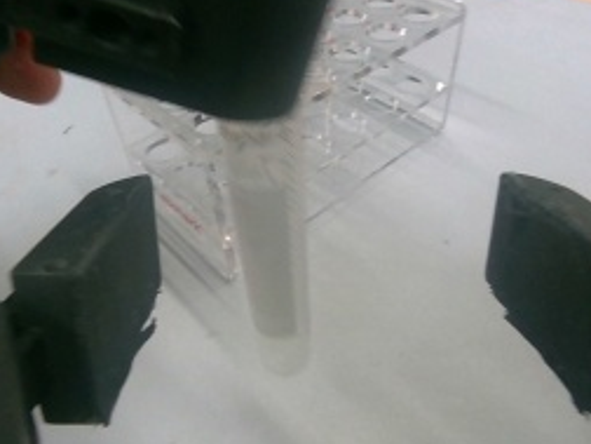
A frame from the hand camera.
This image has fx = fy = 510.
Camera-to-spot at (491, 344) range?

Roughly 199 mm.

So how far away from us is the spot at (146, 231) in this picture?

It's about 92 mm away.

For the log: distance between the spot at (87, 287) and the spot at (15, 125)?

I get 298 mm.

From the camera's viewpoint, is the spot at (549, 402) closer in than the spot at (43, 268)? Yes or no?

no

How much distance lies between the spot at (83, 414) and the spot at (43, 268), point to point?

About 23 mm.

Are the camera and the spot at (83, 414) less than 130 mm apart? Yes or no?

yes

